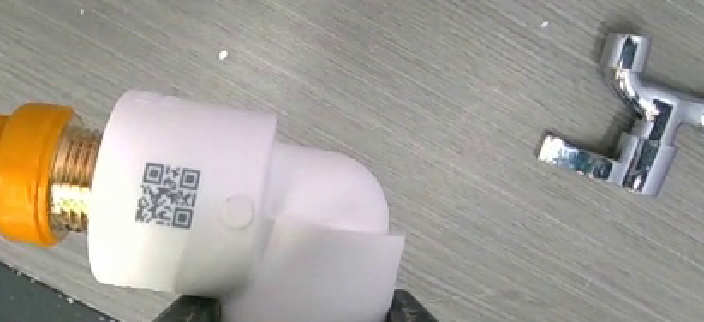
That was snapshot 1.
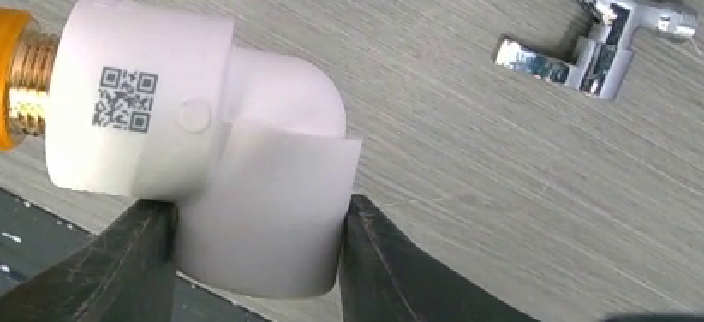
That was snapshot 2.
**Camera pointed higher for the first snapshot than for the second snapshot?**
yes

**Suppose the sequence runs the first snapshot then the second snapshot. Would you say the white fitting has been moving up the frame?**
yes

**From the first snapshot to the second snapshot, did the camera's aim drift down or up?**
down

